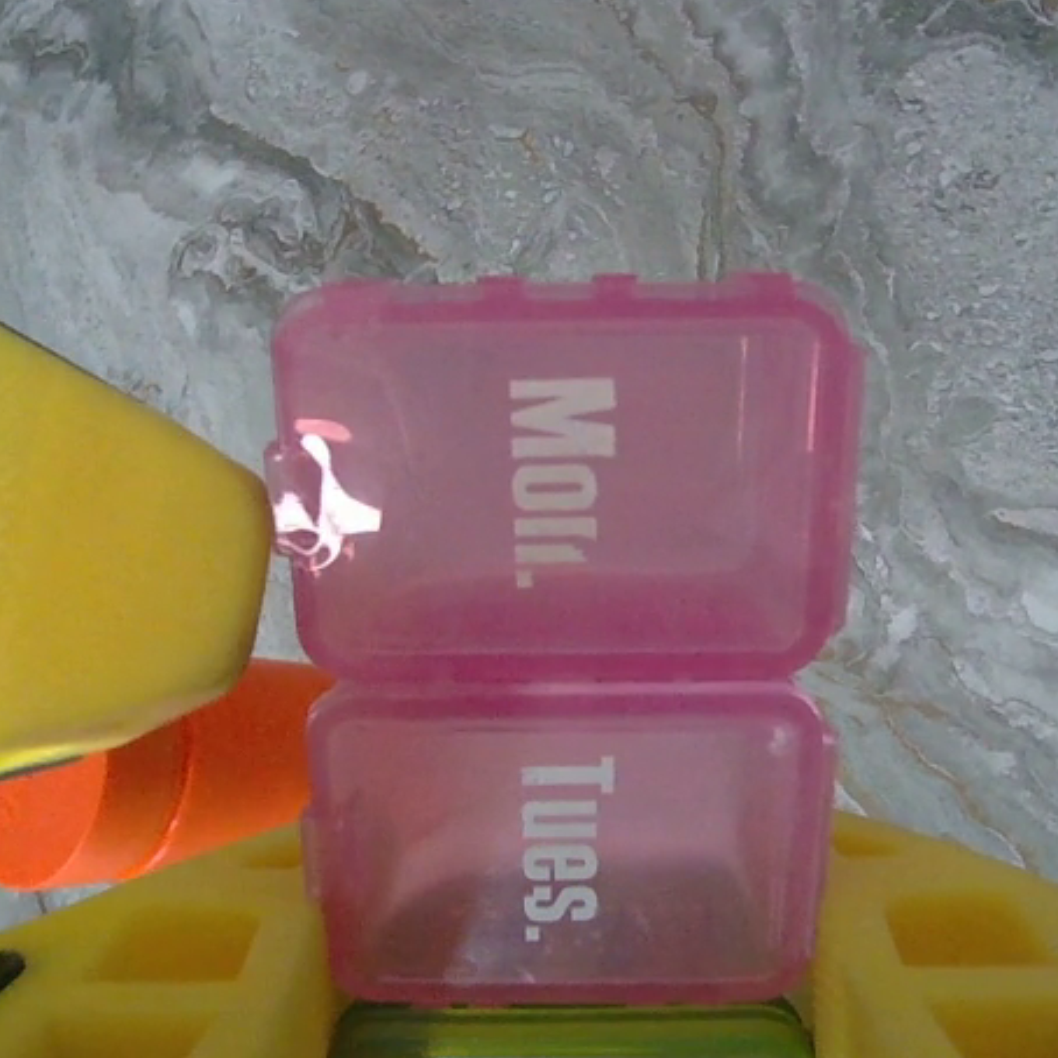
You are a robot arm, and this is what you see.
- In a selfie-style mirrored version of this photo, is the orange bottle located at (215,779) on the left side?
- no
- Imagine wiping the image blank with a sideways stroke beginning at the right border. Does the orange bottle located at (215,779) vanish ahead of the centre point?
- no
